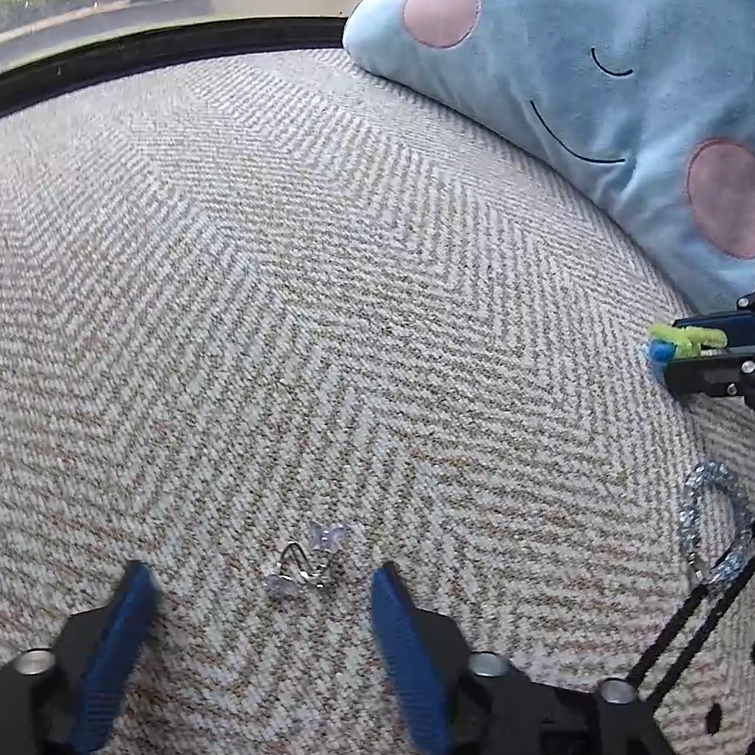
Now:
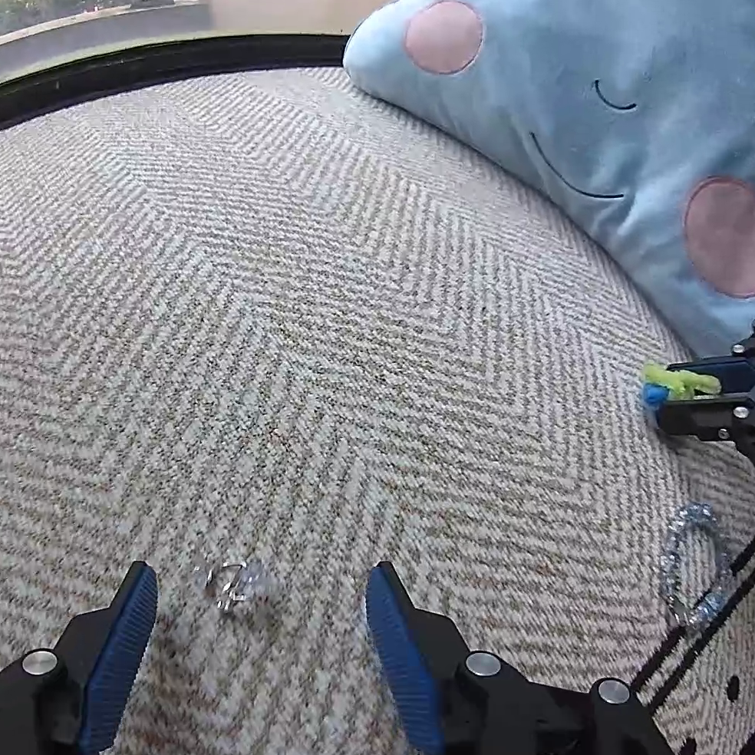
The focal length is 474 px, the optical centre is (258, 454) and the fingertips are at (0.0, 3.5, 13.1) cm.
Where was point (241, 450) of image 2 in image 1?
[246, 400]
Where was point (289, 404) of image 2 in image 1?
[295, 355]
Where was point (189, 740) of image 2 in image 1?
[193, 698]
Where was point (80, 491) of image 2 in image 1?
[83, 444]
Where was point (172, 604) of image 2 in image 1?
[175, 554]
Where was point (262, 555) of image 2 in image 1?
[269, 503]
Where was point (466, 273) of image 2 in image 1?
[470, 234]
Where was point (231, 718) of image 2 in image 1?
[237, 674]
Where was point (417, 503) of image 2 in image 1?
[428, 451]
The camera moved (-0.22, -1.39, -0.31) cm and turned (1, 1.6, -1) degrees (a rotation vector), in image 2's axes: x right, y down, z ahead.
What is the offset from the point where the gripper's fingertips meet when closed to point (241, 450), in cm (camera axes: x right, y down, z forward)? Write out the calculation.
Match in image 1: (246, 400)
Lens distortion: small
With the camera's turn undone = (246, 400) rotated by (-1, -1.6, 1) degrees = (234, 408)
Parallax in y = 408 − 450 = -42 px
Pixels from centre = 408 − 454 = -46 px
Depth = (focal length × move down − pixels from centre × move ahead) ÷ parallax = (474 × (-1.39) − (-46) × (-0.31)) ÷ (-42) = (-658.86 − 14.26) ÷ (-42) = -673.12 ÷ (-42) = 16.0 cm
Right of the camera = (x − centre x) × depth ÷ focal length = (241 − 258) × 16.0 ÷ 474 = -0.6 cm
Down from the camera = (y − centre y) × depth ÷ focal length = (450 − 454) × 16.0 ÷ 474 = -0.1 cm
From the fingertips = (right, down, depth) − fingertips = (-0.6, -0.1, 16.0) − (0.0, 3.5, 13.1) = (-0.6, -3.6, 2.9) cm
Between the fingers? no
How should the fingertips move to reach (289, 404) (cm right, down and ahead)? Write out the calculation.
Match in image 1: (295, 355)
Lens distortion: small
With the camera's turn undone = (295, 355) rotated by (-1, -1.6, 1) degrees = (283, 364)
Parallax in y = 364 − 404 = -40 px
Pixels from centre = 364 − 454 = -90 px
Depth = (focal length × move down − pixels from centre × move ahead) ÷ parallax = (474 × (-1.39) − (-90) × (-0.31)) ÷ (-40) = (-658.86 − 27.9) ÷ (-40) = -686.76 ÷ (-40) = 17.2 cm
Right of the camera = (x − centre x) × depth ÷ focal length = (289 − 258) × 17.2 ÷ 474 = 1.1 cm
Down from the camera = (y − centre y) × depth ÷ focal length = (404 − 454) × 17.2 ÷ 474 = -1.8 cm
From the fingertips = (right, down, depth) − fingertips = (1.1, -1.8, 17.2) − (0.0, 3.5, 13.1) = (1.1, -5.3, 4.1) cm
Between the fingers? no
